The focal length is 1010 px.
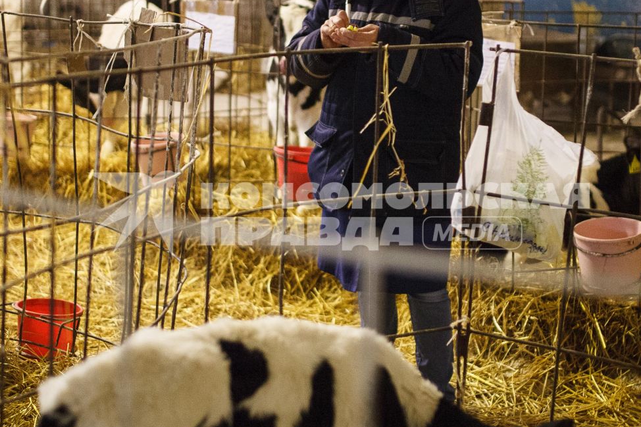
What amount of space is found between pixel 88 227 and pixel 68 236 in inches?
5.8

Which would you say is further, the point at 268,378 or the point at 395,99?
the point at 395,99

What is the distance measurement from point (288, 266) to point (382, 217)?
1.90 metres

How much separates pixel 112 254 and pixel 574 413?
2107 millimetres

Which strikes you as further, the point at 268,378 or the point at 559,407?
the point at 559,407

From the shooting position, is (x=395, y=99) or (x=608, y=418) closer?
(x=395, y=99)

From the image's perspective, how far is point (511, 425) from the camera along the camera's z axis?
3.56 m

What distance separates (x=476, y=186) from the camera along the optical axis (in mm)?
4162

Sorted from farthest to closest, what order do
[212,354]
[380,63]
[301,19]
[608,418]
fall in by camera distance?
[301,19] > [608,418] > [380,63] > [212,354]

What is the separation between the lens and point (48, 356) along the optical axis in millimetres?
3617

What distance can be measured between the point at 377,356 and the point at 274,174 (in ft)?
13.4

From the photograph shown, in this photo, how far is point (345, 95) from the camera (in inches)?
121

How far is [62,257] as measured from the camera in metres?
5.14

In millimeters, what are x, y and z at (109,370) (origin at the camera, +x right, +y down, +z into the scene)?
(-360, 269, 1737)

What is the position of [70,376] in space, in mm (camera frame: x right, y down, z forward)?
(-424, 276, 1725)

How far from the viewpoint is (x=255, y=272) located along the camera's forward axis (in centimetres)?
486

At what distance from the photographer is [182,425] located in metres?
1.76

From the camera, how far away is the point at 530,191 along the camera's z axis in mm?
4003

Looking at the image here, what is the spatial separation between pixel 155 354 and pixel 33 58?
66 cm

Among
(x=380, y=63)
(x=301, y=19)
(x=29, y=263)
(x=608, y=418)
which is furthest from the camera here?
(x=301, y=19)

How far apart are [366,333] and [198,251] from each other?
319 cm

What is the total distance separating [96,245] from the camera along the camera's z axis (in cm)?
503

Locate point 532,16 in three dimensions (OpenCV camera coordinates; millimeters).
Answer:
(2276, -2116, 10874)
